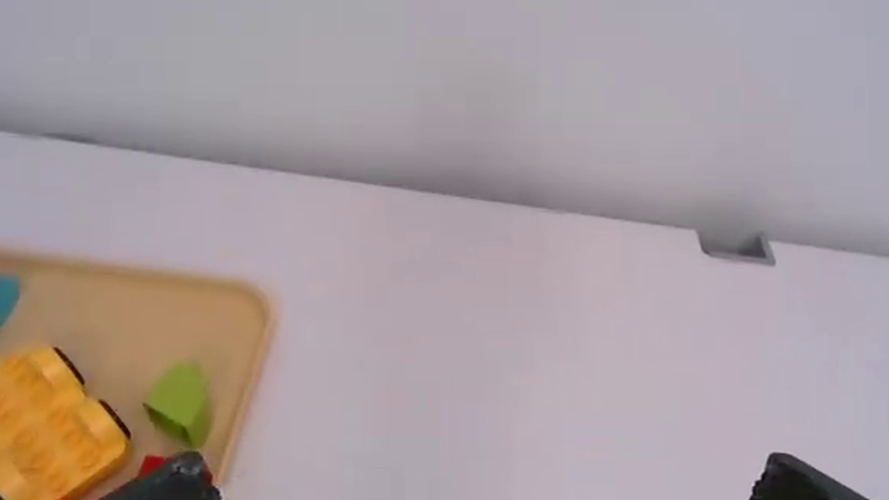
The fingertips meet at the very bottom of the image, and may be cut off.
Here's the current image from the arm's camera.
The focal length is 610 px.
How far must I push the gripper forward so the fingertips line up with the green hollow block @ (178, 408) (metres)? 0.191 m.
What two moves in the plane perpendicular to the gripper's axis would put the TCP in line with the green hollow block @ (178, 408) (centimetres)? 16.3 cm left, then 14.1 cm down.
